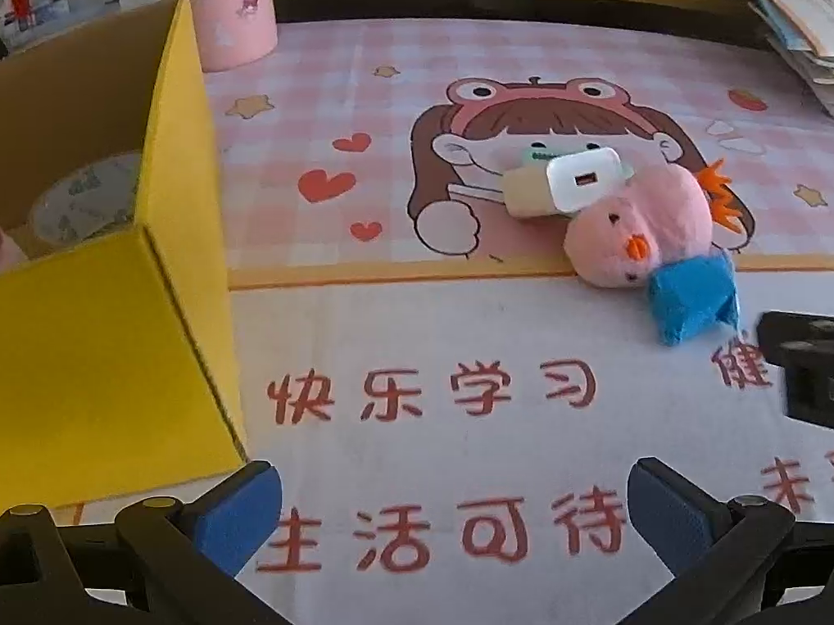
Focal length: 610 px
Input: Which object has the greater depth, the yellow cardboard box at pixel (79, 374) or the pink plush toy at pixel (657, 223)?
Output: The pink plush toy.
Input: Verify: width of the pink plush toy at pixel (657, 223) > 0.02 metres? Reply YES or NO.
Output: YES.
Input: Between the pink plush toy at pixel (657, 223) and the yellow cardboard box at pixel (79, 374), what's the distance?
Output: 24 centimetres.
